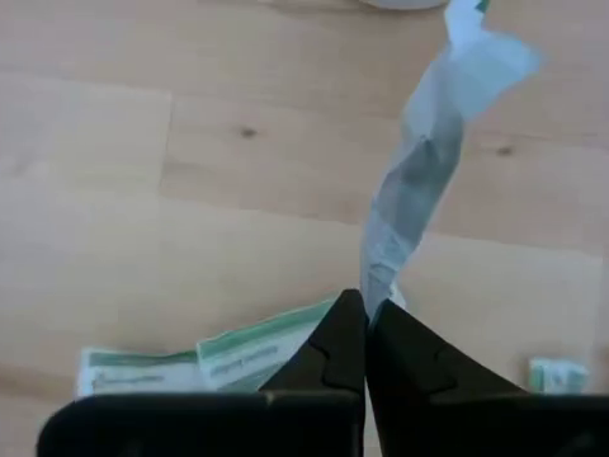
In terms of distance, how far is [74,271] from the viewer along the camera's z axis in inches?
6.95

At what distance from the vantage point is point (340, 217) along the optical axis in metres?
0.173

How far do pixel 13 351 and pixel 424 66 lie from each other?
0.211 m

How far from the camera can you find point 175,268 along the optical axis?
6.90 inches

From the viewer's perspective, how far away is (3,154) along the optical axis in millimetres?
179

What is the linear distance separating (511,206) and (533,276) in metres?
0.031

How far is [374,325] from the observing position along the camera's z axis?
84mm

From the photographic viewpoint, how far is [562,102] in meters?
0.171

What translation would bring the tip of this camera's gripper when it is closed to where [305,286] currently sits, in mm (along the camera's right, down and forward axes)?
(-14, 4, 64)

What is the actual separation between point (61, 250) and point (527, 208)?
199mm

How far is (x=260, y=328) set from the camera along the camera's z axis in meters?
0.170

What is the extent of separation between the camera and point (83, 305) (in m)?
0.176

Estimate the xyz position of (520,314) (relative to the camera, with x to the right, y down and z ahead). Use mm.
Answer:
(92, 36, 170)

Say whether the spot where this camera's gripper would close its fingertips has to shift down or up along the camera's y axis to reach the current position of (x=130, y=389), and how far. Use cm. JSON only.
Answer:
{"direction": "down", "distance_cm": 4.4}

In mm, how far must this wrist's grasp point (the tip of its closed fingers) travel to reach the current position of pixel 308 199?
74

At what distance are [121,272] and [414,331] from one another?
0.139 meters

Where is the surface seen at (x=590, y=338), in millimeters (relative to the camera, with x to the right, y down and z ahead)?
(122, 47, 168)

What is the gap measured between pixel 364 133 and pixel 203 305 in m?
0.099

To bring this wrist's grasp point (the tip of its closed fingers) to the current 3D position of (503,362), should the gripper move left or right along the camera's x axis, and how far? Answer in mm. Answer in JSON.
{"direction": "right", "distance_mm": 69}

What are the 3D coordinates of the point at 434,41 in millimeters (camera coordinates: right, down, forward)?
(55, -80, 173)

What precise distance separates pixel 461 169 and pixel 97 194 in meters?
0.155

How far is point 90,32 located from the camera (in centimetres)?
17.8
